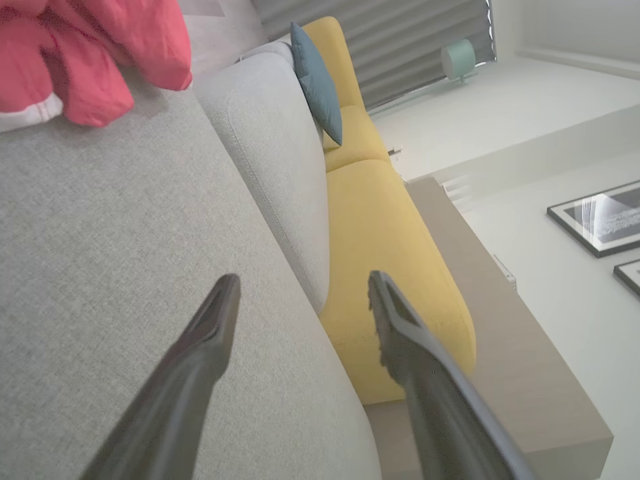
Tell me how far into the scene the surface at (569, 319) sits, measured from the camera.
1.27 metres

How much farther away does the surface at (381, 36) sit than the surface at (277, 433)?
3.07 metres

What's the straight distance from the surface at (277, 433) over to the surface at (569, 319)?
1.41 metres

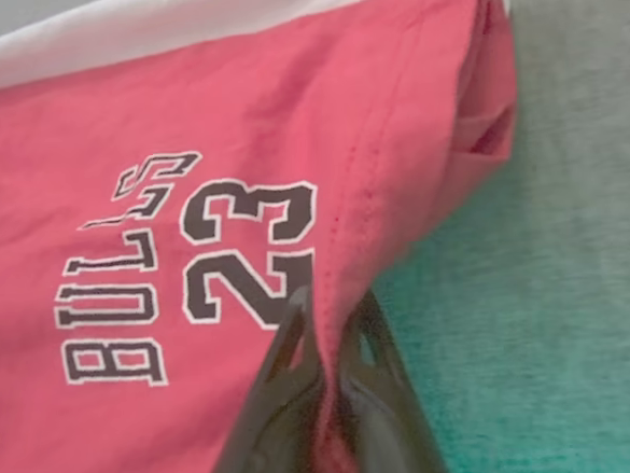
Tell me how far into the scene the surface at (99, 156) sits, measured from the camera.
0.15 metres

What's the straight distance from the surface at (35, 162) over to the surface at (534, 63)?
0.15 metres

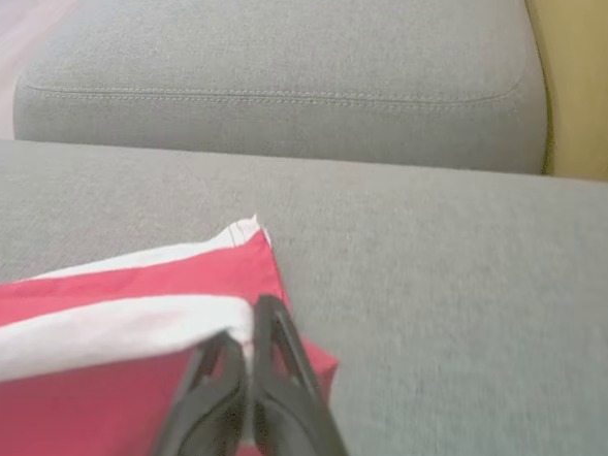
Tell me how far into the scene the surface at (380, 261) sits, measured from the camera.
0.26 metres

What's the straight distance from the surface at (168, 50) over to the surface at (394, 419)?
0.45 metres

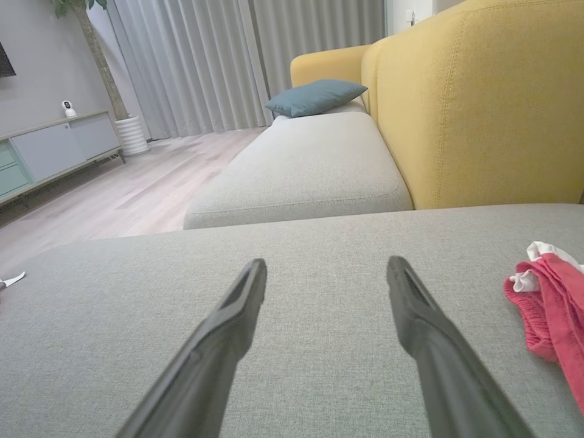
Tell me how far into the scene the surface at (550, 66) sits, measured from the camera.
0.44 metres

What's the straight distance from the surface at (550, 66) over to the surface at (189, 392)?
0.64 metres

